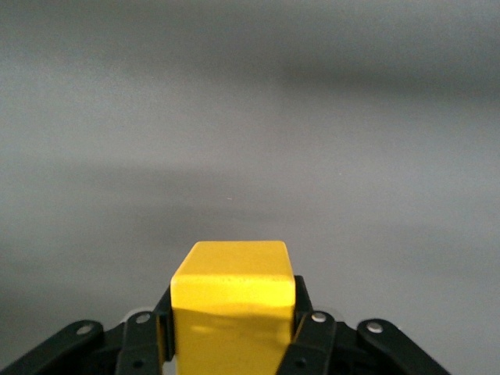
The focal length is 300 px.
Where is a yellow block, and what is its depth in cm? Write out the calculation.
Location: (233, 288)
Edge pixels: (173, 308), (293, 308)
Size in the image = 293 - 173 = 120 px
Actual size ~ 4.8 cm
Distance = focal length * actual size / size in the image = 300 * 4.8 / 120 = 12.0 cm
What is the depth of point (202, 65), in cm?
37.1
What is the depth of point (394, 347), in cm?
9.5
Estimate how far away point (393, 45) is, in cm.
35.1
